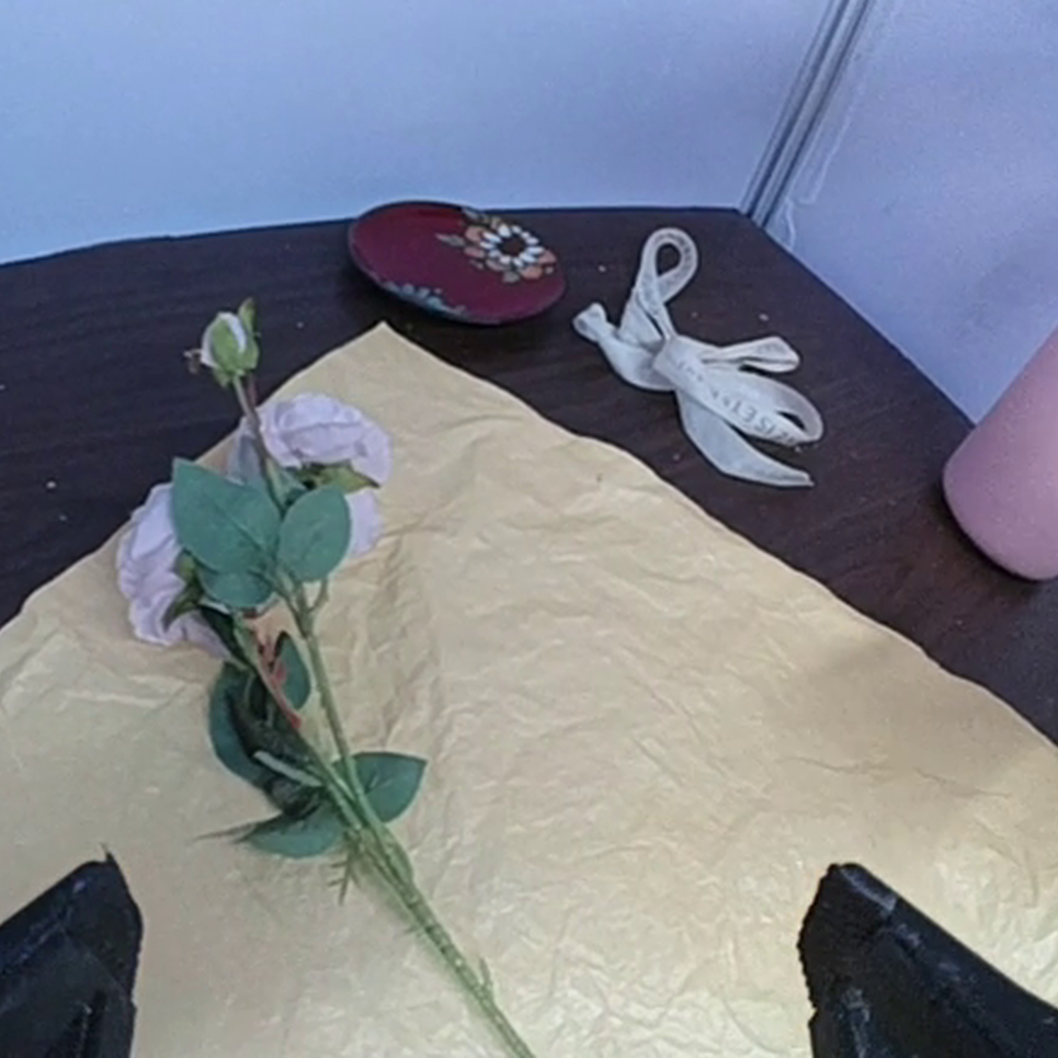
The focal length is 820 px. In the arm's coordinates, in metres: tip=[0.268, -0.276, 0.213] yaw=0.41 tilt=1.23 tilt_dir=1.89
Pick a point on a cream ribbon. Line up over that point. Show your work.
Cream ribbon: pixel (729, 404)
Where the gripper would land: below the image
Error right in the image ≈ 0.205 m
Error up in the image ≈ 0.366 m
Image right, in the arm's axes = (cos(yaw), sin(yaw)) = (cos(0.41), sin(0.41)) = (0.917, 0.399)
Image up, in the arm's axes = (-sin(yaw), cos(yaw)) = (-0.399, 0.917)
Move = error right × image right + error up × image up = 0.205 × (0.917, 0.399) + 0.366 × (-0.399, 0.917) = (0.042, 0.417) m
Goal = tip + move = (0.268, -0.276) + (0.042, 0.417) = (0.310, 0.141) m
Distance to move = √(0.042² + 0.417²) = 0.419 m
Lined up to begin with (within 0.02 m)? 0.419 ≥ 0.02, so no
